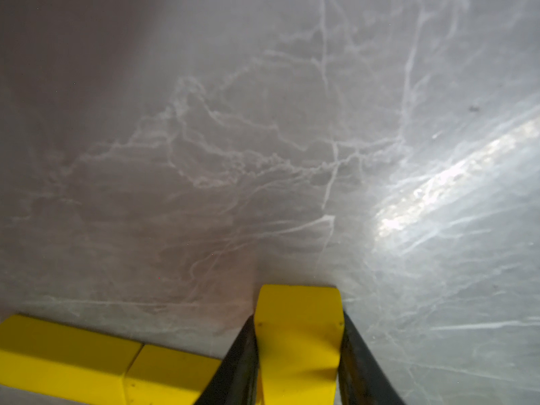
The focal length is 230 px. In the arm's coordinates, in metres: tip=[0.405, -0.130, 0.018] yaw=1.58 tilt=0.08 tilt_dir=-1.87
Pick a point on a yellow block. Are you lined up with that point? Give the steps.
Yellow block: pixel (298, 314)
Going straight down, the gripper lands at: (299, 327)
Gap right in the image ≈ 0.000 m
Gap up in the image ≈ 0.018 m
Image right, in the arm's axes = (cos(yaw), sin(yaw)) = (cos(1.58), sin(1.58)) = (-0.009, 1.000)
Image up, in the arm's axes = (-sin(yaw), cos(yaw)) = (-1.000, -0.009)
Move = gap right * image right + gap up * image up = 0.000 * (-0.009, 1.000) + 0.018 * (-1.000, -0.009) = (-0.018, 0.000) m
New position = tip + move = (0.405, -0.130) + (-0.018, 0.000) = (0.387, -0.130) m
Length of the move = sqrt((-0.018)^2 + 0.000^2) = 0.018 m
Lined up (within 0.02 m)? 0.018 < 0.02, so yes
